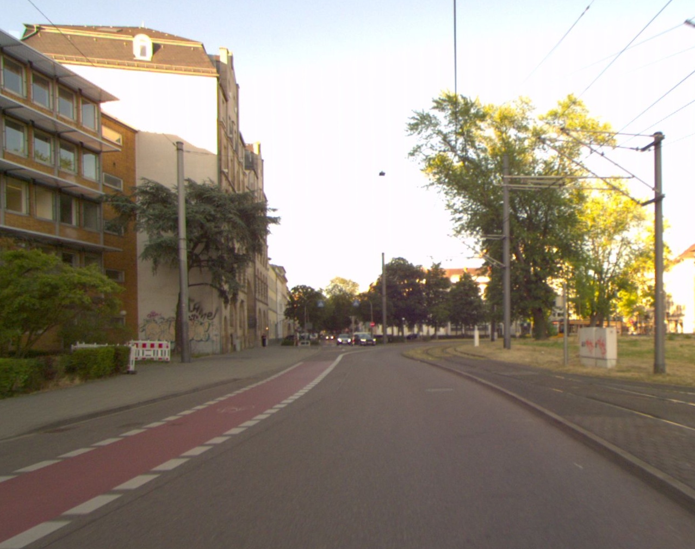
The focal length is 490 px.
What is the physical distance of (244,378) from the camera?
766 inches

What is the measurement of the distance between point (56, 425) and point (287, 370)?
42.5 feet

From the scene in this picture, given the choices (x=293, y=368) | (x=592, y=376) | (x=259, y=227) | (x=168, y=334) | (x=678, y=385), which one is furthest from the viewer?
(x=168, y=334)

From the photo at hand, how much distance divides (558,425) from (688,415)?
296 centimetres

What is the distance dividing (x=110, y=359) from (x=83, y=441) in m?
9.38

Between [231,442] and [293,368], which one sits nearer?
[231,442]

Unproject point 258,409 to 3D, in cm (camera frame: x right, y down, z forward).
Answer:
(-195, 311, 1150)

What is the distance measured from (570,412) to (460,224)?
43.5m

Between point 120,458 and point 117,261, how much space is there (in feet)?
102

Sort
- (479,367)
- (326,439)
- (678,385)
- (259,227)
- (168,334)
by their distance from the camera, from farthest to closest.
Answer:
(168,334)
(259,227)
(479,367)
(678,385)
(326,439)

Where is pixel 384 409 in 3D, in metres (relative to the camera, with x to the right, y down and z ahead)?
(0.88, 2.93, 10.52)

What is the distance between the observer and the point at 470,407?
32.7 ft

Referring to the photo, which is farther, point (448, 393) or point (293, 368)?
point (293, 368)

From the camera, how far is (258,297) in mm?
58689

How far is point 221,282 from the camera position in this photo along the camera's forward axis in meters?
32.9

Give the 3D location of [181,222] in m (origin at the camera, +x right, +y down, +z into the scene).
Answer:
(-8.04, -2.46, 27.40)

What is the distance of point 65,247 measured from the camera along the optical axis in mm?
31397

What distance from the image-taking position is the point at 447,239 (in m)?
28.2

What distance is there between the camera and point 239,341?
143 ft

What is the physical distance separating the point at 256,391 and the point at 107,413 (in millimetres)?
4412

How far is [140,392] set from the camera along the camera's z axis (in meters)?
15.0

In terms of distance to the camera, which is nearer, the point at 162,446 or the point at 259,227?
the point at 162,446

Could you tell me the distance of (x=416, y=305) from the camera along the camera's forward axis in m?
74.4
